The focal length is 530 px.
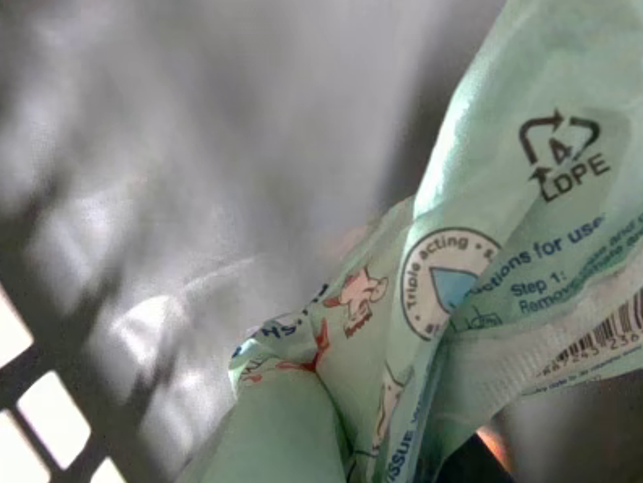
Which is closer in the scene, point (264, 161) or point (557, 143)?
point (557, 143)

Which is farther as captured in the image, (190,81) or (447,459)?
(190,81)

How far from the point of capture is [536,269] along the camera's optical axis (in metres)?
0.07

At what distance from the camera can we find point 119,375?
0.576 ft

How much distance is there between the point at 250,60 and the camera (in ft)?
0.50

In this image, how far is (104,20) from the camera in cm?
15.0

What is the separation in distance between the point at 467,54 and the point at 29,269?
0.15 metres

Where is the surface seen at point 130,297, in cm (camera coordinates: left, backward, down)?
(6.1, -17.2, 1.8)

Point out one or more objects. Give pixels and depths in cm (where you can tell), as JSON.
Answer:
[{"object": "green packet", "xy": [535, 242], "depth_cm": 6.9}, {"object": "barcode", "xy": [624, 321]}]

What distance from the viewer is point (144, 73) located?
0.15 m

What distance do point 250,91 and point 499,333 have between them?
0.11 metres

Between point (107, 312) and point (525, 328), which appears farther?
point (107, 312)

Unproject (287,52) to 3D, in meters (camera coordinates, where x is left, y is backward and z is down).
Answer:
(0.009, -0.152, -0.054)

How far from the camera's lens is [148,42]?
0.15 meters

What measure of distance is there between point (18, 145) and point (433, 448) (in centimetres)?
14.6

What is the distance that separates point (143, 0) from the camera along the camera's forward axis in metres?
0.15

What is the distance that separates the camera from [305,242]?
0.17 metres

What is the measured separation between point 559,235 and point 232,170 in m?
0.11
